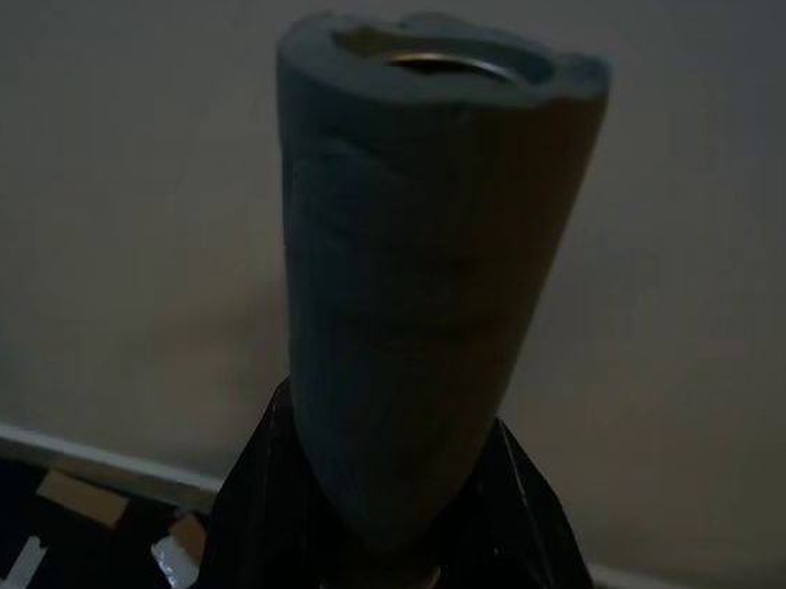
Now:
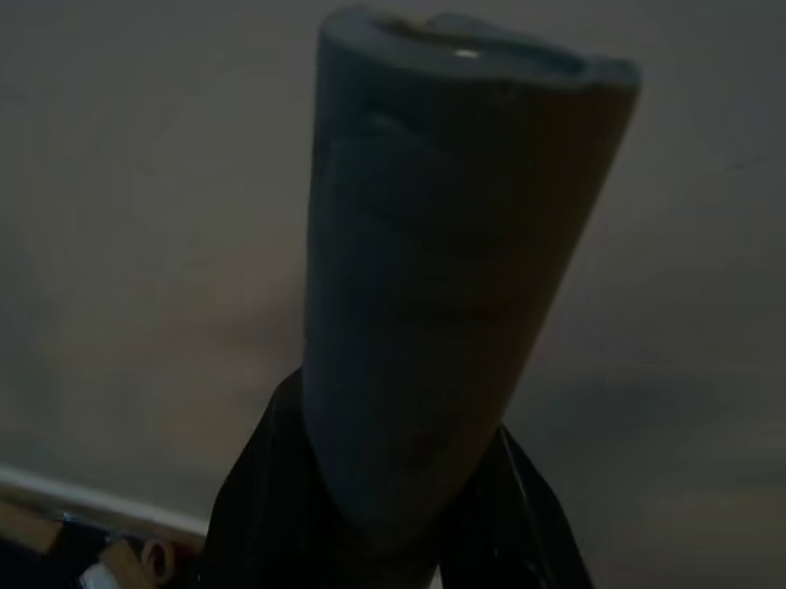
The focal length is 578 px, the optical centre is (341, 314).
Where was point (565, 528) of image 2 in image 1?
on the gripper
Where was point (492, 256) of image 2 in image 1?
on the gripper
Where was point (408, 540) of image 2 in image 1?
on the gripper
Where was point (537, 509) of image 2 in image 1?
on the gripper
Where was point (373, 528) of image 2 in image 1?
on the gripper
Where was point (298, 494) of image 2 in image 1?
on the gripper
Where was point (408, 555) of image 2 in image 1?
on the gripper
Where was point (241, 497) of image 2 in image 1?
on the gripper
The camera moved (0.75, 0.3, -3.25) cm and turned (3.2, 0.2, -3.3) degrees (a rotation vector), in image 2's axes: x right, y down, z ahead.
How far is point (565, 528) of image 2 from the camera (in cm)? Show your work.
Match in image 1: it moves with the camera, so can't triangulate
Depth by eye ≈ 6.6 cm
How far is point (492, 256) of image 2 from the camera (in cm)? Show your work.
Match in image 1: it moves with the camera, so can't triangulate
Depth by eye ≈ 5.3 cm
